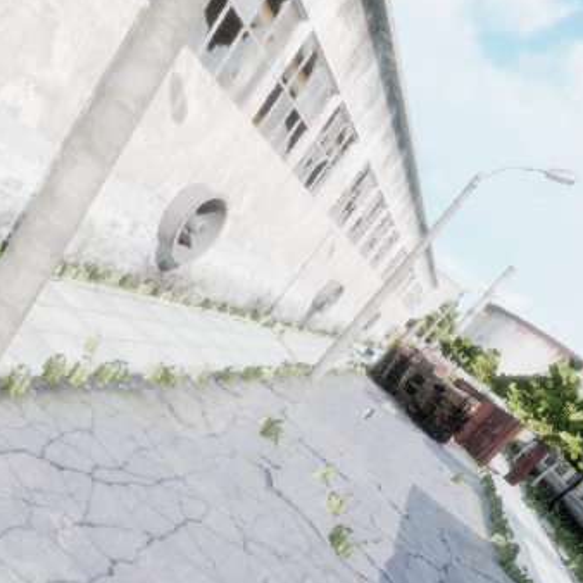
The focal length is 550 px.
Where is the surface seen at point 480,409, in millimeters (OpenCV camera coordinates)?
(11001, 7386, 35123)

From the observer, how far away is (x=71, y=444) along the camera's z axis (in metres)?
6.35

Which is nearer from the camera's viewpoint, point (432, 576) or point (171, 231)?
point (432, 576)

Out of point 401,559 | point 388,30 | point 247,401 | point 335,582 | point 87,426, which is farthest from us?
point 388,30

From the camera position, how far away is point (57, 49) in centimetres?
920

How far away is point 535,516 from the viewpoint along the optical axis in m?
29.1

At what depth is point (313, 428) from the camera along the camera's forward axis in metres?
15.0

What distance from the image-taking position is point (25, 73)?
350 inches

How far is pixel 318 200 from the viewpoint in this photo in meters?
23.1

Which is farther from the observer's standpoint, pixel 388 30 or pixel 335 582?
pixel 388 30

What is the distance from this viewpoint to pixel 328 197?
2376cm

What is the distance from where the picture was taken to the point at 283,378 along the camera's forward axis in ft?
59.7

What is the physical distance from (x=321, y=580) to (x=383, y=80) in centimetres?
1752

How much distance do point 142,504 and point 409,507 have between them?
1004cm

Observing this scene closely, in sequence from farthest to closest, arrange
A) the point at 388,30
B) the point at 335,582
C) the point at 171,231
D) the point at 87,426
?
1. the point at 388,30
2. the point at 171,231
3. the point at 335,582
4. the point at 87,426

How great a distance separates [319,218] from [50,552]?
2088 cm

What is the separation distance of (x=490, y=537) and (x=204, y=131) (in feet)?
48.8

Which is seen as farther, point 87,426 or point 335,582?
point 335,582

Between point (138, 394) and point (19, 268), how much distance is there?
15.5 feet

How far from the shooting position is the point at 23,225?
4913 mm

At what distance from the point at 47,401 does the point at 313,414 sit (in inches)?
417

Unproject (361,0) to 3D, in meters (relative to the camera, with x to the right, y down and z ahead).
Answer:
(1.60, -7.47, 16.55)

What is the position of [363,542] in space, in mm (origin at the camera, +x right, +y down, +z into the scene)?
(1310, 4718, 10136)
